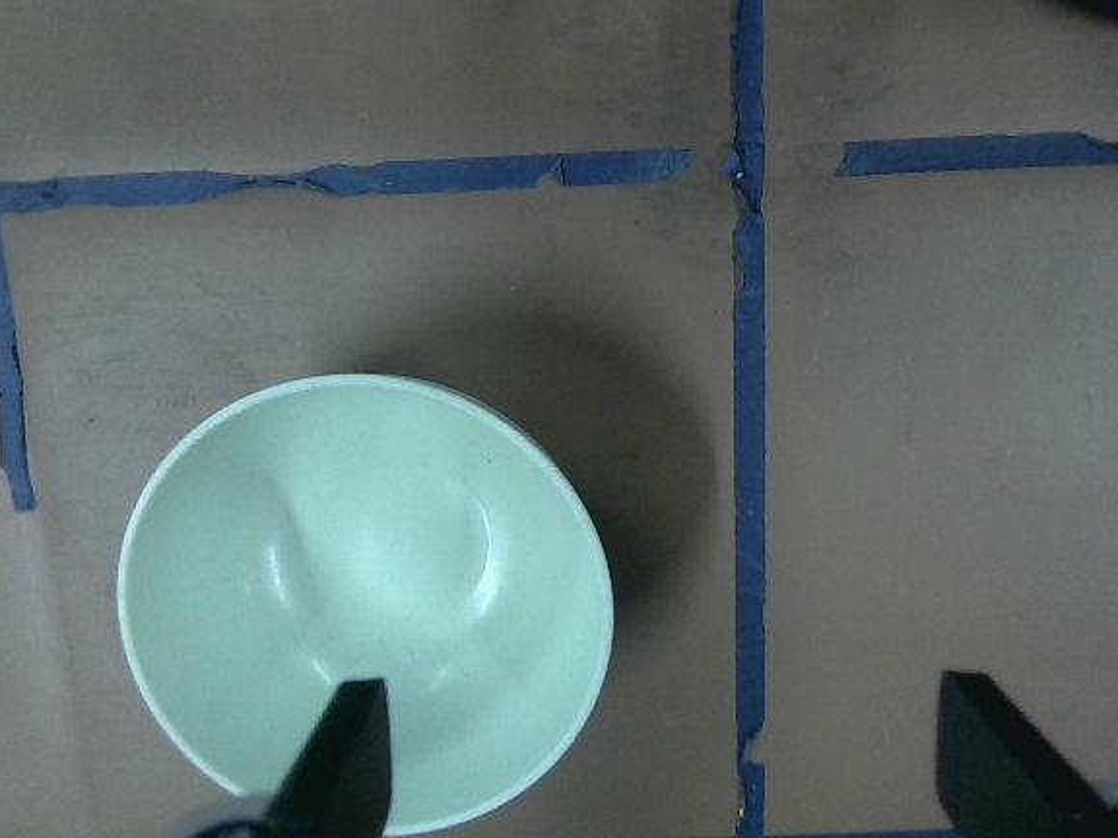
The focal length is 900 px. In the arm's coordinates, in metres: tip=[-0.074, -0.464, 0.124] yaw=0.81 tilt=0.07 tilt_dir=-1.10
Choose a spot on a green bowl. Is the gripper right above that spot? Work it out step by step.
Green bowl: pixel (348, 526)
Spot straight below the gripper: (639, 489)
Offset right in the image ≈ -0.094 m
Offset up in the image ≈ -0.011 m
Image right, in the arm's axes = (cos(yaw), sin(yaw)) = (cos(0.81), sin(0.81)) = (0.689, 0.724)
Image up, in the arm's axes = (-sin(yaw), cos(yaw)) = (-0.724, 0.689)
Move = offset right × image right + offset up × image up = -0.094 × (0.689, 0.724) + (-0.011) × (-0.724, 0.689) = (-0.057, -0.076) m
New position = tip + move = (-0.074, -0.464) + (-0.057, -0.076) = (-0.131, -0.540) m
Distance to move = √((-0.057)² + (-0.076)²) = 0.095 m
Lined up (within 0.02 m)? 0.095 ≥ 0.02, so no
